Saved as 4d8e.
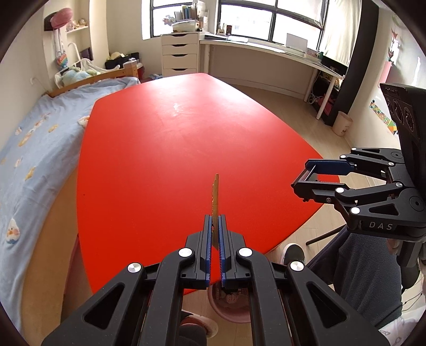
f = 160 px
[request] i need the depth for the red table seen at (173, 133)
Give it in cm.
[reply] 34.4
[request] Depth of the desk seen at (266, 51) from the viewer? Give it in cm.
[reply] 101.3
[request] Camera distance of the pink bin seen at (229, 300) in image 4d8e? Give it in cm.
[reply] 47.7
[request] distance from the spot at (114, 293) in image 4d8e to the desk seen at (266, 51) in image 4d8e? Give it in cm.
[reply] 157.2
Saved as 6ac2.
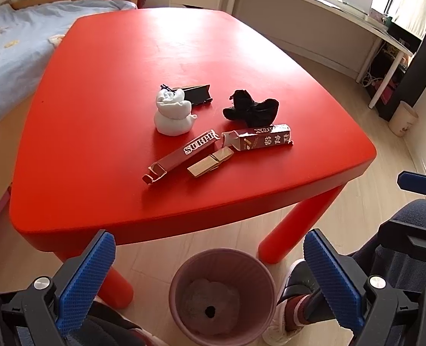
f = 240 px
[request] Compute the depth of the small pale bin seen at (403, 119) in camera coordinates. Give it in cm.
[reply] 126.4
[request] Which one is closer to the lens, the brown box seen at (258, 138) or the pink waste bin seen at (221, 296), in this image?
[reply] brown box
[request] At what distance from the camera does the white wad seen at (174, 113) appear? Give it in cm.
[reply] 23.1
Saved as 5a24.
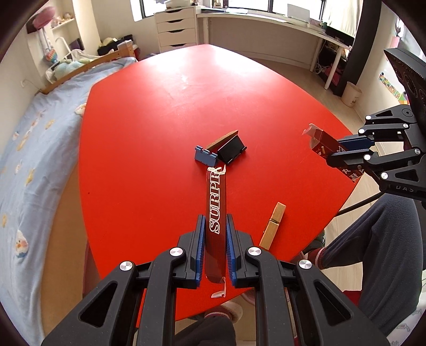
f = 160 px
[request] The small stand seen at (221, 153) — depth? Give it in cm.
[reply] 21.0
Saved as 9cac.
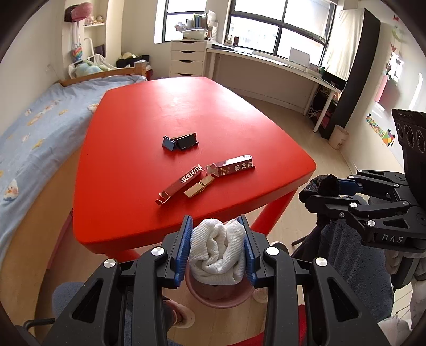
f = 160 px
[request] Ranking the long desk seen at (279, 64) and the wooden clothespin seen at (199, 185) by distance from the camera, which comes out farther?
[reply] long desk
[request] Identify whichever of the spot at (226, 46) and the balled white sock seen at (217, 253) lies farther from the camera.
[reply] spot at (226, 46)
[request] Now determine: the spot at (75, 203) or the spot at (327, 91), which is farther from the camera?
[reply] spot at (327, 91)
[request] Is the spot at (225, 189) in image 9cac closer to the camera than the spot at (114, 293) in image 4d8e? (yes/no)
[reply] No.
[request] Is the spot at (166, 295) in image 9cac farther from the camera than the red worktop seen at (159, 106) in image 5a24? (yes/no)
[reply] Yes.
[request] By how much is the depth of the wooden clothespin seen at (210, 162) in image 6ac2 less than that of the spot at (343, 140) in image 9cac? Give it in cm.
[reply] 108.8
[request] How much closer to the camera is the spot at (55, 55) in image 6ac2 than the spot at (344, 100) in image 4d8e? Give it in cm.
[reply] 79.1
